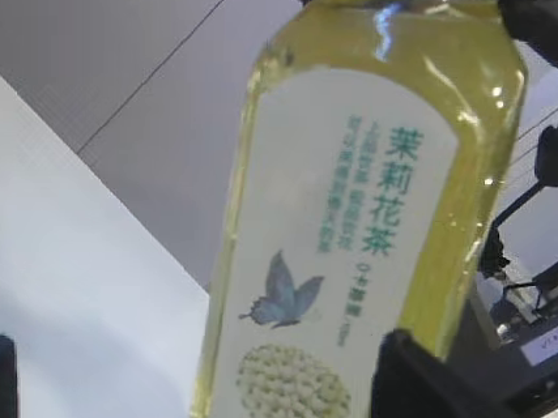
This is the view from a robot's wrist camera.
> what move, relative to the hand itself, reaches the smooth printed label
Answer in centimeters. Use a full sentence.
The three-part move needed to put the fingertips on the smooth printed label is 3 cm to the right, 0 cm up and 2 cm forward.
